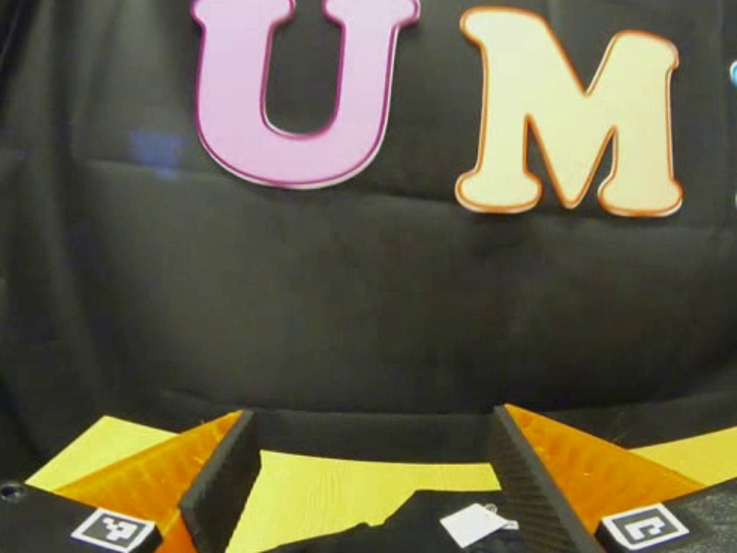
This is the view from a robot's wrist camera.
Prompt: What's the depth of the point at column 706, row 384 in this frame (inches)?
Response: 24.2 in

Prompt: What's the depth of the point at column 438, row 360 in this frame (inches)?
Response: 23.7 in

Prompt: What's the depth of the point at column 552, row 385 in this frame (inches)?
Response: 23.8 in

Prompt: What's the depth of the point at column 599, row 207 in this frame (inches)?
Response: 21.4 in

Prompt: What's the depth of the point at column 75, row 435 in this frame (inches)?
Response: 25.8 in

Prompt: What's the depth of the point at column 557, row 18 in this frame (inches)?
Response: 19.1 in

